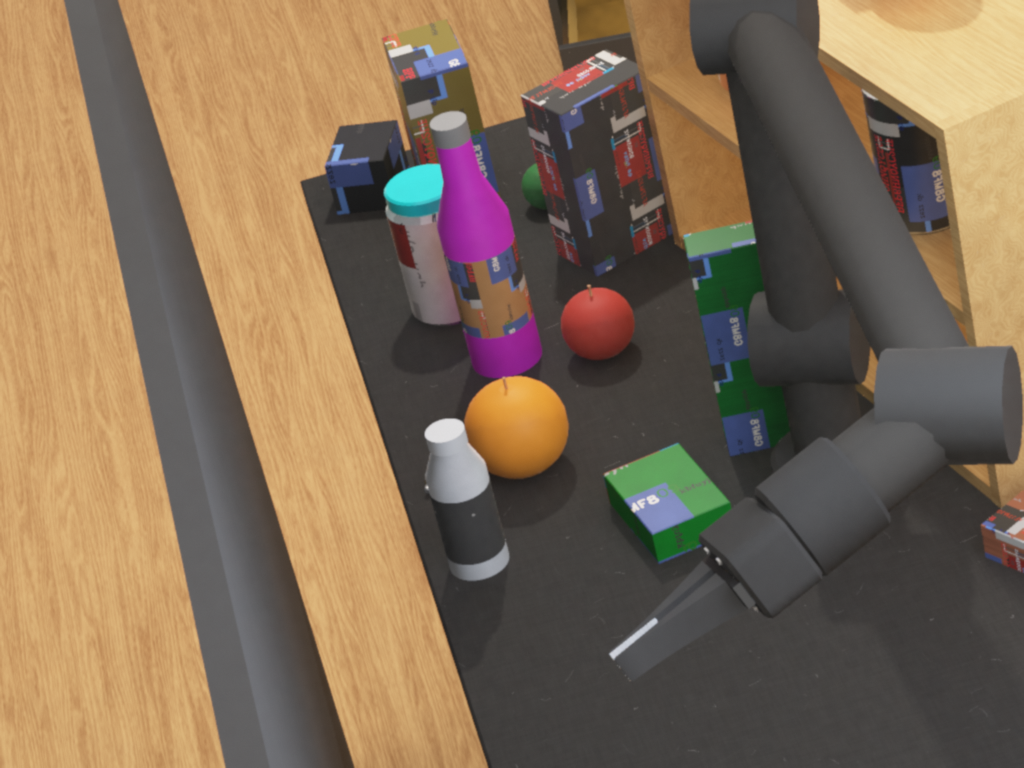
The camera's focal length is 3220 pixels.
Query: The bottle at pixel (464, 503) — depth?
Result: 2.41 metres
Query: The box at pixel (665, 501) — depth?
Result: 2.44 metres
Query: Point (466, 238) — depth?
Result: 2.60 metres
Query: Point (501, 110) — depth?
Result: 4.54 metres
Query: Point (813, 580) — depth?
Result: 1.88 metres
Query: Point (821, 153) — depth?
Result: 2.09 metres
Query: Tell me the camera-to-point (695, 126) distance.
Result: 2.74 metres
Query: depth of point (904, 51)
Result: 2.31 metres
